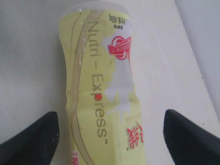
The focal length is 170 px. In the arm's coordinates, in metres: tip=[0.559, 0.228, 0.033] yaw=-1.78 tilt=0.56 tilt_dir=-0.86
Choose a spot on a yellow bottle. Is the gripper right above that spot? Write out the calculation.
Yellow bottle: pixel (100, 86)
Where the gripper would land: (111, 123)
Error right in the picture ≈ -0.009 m
Error up in the picture ≈ 0.026 m
Picture right, in the arm's axes = (cos(yaw), sin(yaw)) = (cos(-1.78), sin(-1.78)) = (-0.208, -0.978)
Picture up, in the arm's axes = (-sin(yaw), cos(yaw)) = (0.978, -0.208)
Move = error right × picture right + error up × picture up = -0.009 × (-0.208, -0.978) + 0.026 × (0.978, -0.208) = (0.027, 0.003) m
Target = tip + move = (0.559, 0.228) + (0.027, 0.003) = (0.586, 0.231) m
Length of the move = √(0.027² + 0.003²) = 0.027 m
Lined up (within 0.02 m)? 0.027 ≥ 0.02, so no
